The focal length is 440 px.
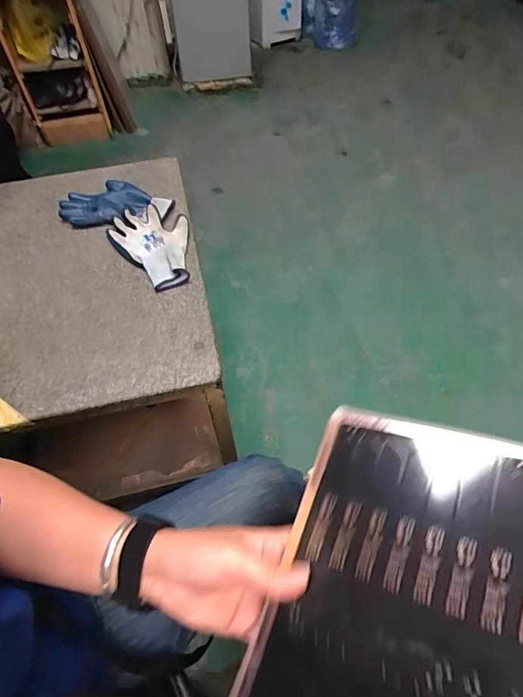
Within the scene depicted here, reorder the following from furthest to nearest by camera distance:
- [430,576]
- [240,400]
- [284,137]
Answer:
1. [284,137]
2. [240,400]
3. [430,576]

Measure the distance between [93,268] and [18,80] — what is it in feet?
4.726

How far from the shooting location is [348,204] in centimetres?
176.4

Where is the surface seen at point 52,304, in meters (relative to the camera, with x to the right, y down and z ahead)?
(-0.341, -0.072, 0.711)

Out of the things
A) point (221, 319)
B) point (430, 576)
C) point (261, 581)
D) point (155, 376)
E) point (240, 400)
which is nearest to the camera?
point (430, 576)

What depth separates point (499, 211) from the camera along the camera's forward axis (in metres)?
1.652

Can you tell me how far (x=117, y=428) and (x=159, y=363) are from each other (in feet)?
1.400

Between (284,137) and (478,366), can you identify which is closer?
(478,366)

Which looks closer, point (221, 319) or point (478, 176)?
point (221, 319)

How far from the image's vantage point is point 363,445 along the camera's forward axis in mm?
346

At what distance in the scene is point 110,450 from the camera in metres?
0.956

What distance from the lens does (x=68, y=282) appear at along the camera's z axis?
0.746 meters

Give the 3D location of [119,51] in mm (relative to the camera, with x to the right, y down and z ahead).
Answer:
(-668, -1396, 2047)

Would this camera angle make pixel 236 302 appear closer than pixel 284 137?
Yes

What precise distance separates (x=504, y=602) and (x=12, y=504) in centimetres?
35.9

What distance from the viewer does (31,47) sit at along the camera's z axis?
1649mm

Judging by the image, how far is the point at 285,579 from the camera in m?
0.304

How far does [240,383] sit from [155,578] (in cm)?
91.7

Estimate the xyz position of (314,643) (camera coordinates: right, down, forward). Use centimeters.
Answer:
(3.4, 19.0, 28.1)

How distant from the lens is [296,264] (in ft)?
4.955

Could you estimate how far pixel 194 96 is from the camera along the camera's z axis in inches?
87.90

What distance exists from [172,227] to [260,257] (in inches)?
28.84

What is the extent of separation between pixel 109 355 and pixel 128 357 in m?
0.030
